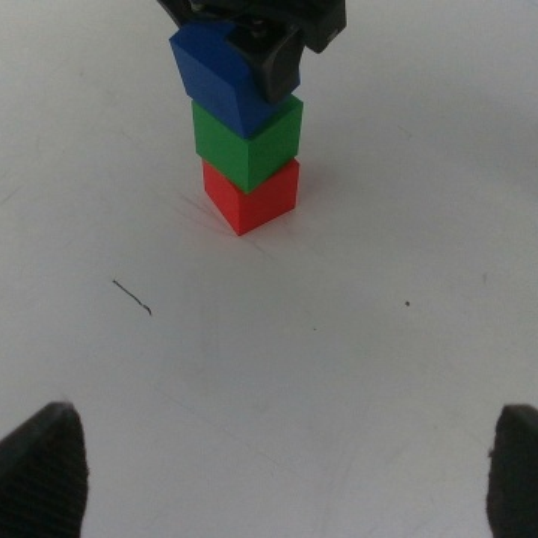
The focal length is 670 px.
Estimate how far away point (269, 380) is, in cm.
42.5
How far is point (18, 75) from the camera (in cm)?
55.6
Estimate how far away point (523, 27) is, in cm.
60.6
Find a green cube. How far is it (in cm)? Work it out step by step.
Location: (251, 157)
Endpoints: (197, 149), (298, 143)
Apparent size = sqrt((298 - 197)**2 + (149 - 143)**2) = 101 px
Actual size ~ 6.7 cm
Depth = focal length * actual size / apparent size = 670 * 6.7 / 101 = 44.4 cm
